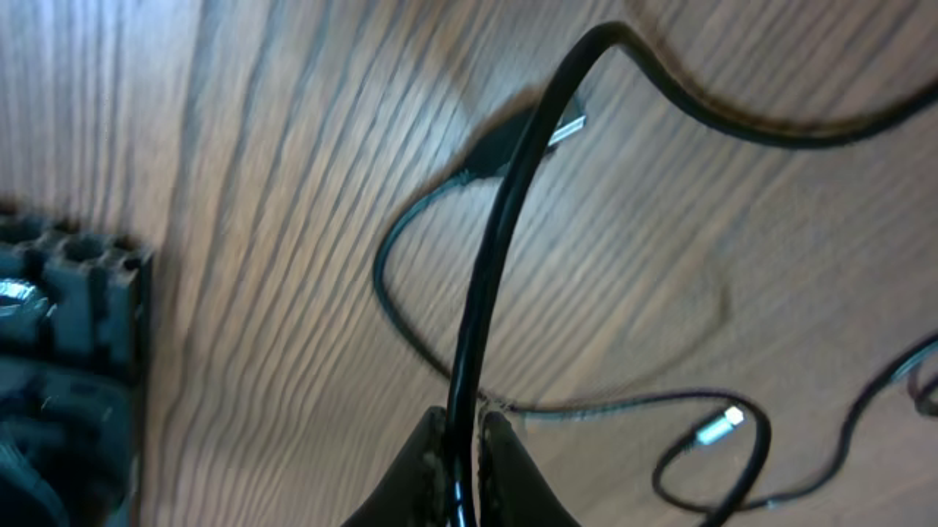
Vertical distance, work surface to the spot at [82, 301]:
1.9 centimeters
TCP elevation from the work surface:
9.7 centimeters
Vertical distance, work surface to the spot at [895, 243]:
0.0 centimeters
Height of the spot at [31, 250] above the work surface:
1.5 centimeters
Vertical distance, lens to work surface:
14.9 centimeters
